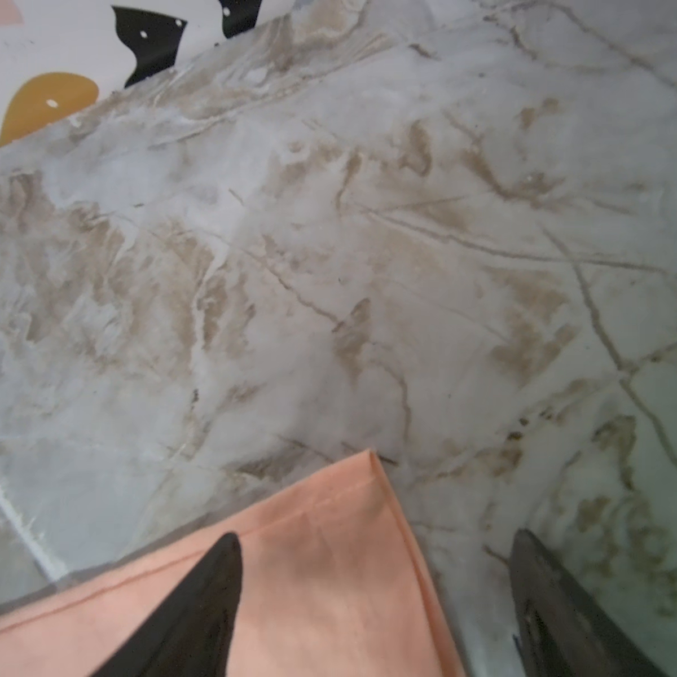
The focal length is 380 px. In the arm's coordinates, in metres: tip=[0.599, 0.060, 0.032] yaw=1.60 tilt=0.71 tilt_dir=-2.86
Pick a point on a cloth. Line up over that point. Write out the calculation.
Cloth: pixel (341, 607)
Spot straight below the gripper: (379, 541)
Gap right in the picture ~ -0.010 m
Gap up in the picture ~ -0.017 m
Picture right, in the arm's axes = (cos(yaw), sin(yaw)) = (cos(1.60), sin(1.60)) = (-0.029, 1.000)
Picture up, in the arm's axes = (-sin(yaw), cos(yaw)) = (-1.000, -0.029)
Move = gap right * picture right + gap up * picture up = -0.010 * (-0.029, 1.000) + (-0.017) * (-1.000, -0.029) = (0.017, -0.010) m
New position = tip + move = (0.599, 0.060) + (0.017, -0.010) = (0.616, 0.050) m
Distance to move = sqrt(0.017**2 + (-0.010)**2) = 0.01972 m
Already lined up (within 0.02 m)? 0.01972 < 0.02, so yes
